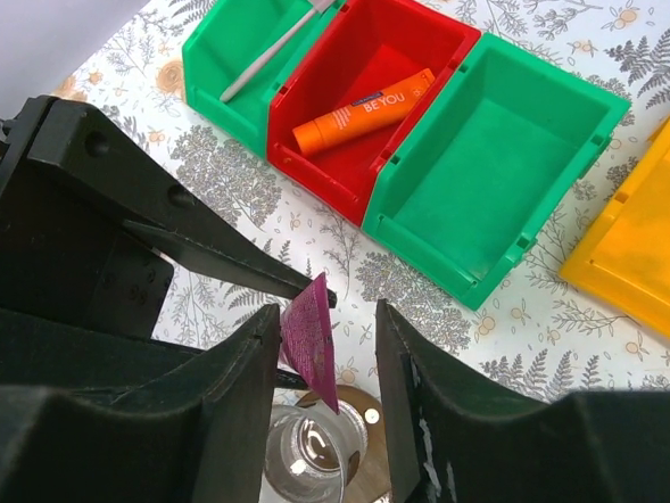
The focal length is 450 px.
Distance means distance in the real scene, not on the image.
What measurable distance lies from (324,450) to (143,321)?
8.69 inches

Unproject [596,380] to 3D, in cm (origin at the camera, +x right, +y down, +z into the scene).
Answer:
(20.7, 10.2, 35.1)

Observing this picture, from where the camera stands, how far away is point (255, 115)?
1.571ft

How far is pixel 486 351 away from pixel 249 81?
0.364 meters

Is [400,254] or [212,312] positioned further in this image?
[212,312]

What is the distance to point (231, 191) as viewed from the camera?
47.6 centimetres

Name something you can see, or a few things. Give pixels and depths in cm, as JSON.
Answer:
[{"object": "green bin", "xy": [201, 85], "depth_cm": 45.7}]

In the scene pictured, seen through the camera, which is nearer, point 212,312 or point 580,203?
point 580,203

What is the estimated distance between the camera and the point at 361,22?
1.339ft

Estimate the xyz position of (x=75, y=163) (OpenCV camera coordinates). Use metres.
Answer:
(-0.074, -0.025, 0.125)

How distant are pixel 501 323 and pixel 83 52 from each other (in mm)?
617

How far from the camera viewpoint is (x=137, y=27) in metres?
0.562

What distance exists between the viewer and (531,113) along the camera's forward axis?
0.387 m

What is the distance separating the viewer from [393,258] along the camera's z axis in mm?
415

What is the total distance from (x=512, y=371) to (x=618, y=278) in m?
0.110

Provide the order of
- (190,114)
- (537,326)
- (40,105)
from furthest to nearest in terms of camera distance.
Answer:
(190,114)
(537,326)
(40,105)

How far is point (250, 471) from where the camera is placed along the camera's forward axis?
0.312 feet

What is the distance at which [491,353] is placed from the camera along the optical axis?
376mm
